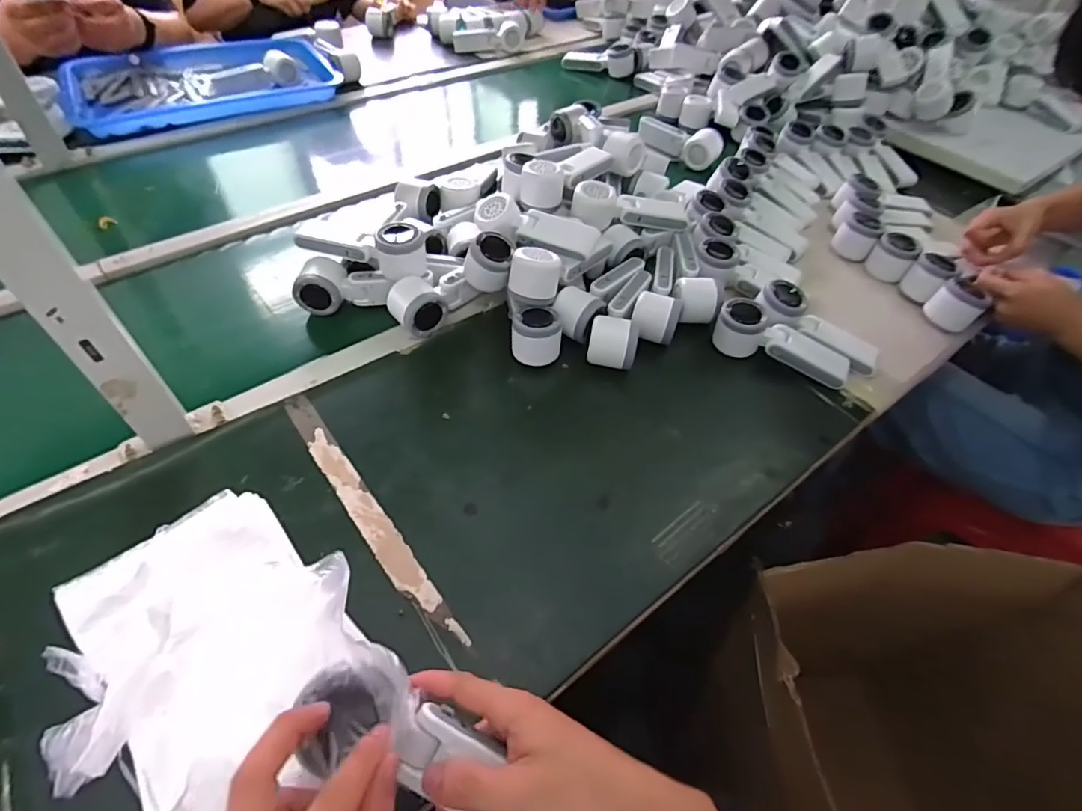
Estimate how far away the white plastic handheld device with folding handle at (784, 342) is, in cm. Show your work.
Endpoints: (715, 321), (849, 362)
True size: about 17.2 cm
Apparent size = sqrt((849 - 715)^2 + (362 - 321)^2) = 140 px
Focal length: about 540 px
Distance from the camera = focal length * true size / apparent size = 540 * 17.2 / 140 = 66.3 cm
